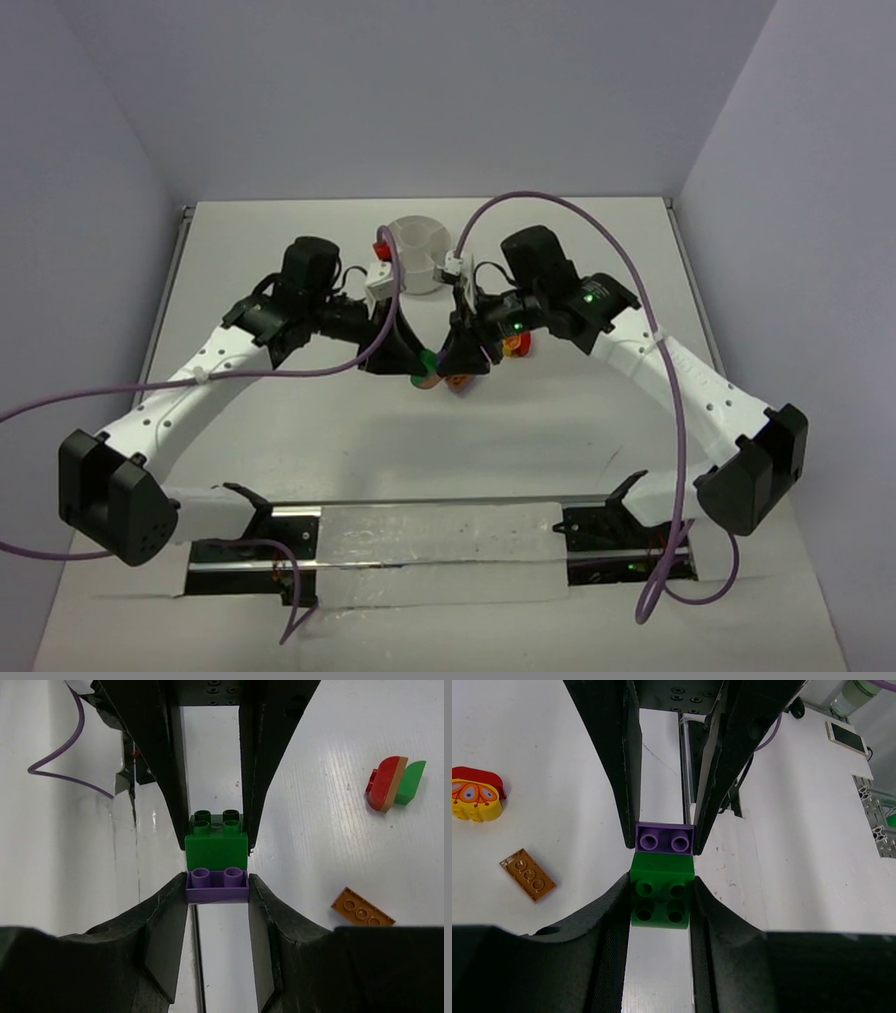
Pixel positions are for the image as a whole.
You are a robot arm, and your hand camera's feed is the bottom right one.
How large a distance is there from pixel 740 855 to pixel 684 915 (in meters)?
0.374

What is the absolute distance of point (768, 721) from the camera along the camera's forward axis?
0.316ft

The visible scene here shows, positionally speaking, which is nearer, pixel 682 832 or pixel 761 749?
pixel 682 832

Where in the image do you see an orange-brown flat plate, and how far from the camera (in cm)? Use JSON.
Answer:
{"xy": [528, 877], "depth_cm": 32.9}

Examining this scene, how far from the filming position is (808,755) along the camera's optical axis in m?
0.704

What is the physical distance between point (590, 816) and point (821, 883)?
1.525ft

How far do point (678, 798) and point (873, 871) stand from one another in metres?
0.496

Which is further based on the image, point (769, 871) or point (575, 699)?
point (769, 871)

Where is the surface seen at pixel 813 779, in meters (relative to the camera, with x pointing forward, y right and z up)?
(0.673, 0.352, 0.172)

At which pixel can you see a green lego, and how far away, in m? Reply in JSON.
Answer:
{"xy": [660, 901], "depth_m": 0.139}

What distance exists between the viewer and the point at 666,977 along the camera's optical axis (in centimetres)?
36.8

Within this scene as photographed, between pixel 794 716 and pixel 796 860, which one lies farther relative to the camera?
pixel 794 716

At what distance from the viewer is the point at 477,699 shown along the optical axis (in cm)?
41.9

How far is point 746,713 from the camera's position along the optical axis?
0.306 feet

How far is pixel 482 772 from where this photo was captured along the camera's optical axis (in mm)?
349

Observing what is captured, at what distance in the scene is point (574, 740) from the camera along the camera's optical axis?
18.01 inches

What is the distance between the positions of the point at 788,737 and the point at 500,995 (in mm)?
801

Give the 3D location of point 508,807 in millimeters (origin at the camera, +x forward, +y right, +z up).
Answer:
(376, -230, 56)

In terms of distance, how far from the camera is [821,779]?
684 mm
